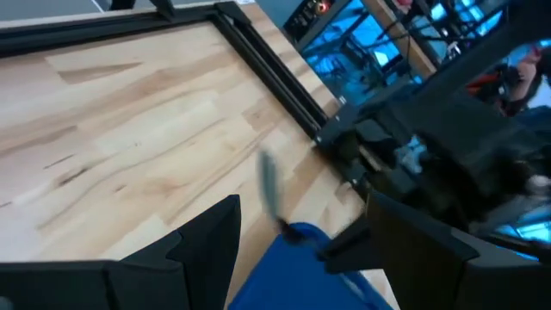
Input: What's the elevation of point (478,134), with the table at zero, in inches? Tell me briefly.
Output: Point (478,134) is 11.5 inches above the table.
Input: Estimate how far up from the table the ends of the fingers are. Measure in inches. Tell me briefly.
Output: The fingertips are 9.7 inches off the table.
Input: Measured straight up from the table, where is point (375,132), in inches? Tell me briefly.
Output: Point (375,132) is 8.6 inches above the table.
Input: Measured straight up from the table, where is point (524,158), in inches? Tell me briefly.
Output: Relative to the table, the height of point (524,158) is 11.9 inches.
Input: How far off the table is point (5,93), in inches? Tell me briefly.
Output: Measured up from the table, point (5,93) is at 0.0 inches.
